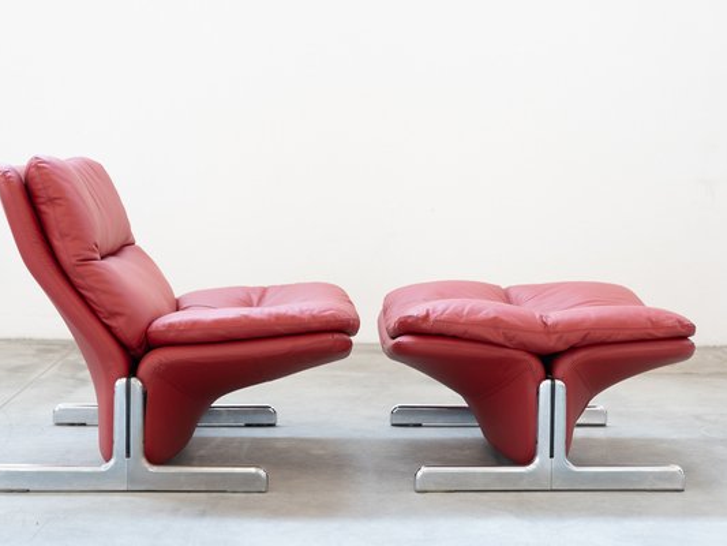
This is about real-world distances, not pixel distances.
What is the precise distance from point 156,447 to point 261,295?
877mm

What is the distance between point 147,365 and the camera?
2.93m

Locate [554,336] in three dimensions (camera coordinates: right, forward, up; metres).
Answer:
(0.46, 2.98, -0.15)

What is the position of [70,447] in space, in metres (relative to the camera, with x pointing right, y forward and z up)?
(-0.81, 3.40, -0.48)

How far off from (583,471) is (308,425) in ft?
3.35

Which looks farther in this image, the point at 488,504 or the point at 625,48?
the point at 625,48

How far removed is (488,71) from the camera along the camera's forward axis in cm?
527

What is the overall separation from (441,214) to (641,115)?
967mm

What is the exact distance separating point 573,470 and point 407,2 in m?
2.79

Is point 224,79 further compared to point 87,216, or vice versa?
point 224,79

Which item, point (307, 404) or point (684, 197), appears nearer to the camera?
point (307, 404)

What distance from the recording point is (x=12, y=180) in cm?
284

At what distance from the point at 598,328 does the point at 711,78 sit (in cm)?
272

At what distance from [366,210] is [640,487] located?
2.52 metres

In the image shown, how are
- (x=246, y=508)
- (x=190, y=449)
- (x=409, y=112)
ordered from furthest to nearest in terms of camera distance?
(x=409, y=112) > (x=190, y=449) > (x=246, y=508)

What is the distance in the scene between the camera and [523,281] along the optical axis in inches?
211

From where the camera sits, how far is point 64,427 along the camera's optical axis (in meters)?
3.65

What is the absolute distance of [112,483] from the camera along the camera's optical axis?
295cm

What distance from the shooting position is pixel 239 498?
290 cm

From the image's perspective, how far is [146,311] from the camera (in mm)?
2999

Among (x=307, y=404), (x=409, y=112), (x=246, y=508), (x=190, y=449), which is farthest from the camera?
(x=409, y=112)

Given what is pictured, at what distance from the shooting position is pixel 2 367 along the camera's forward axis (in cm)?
471

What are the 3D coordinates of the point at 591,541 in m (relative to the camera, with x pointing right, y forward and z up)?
(0.49, 2.63, -0.57)
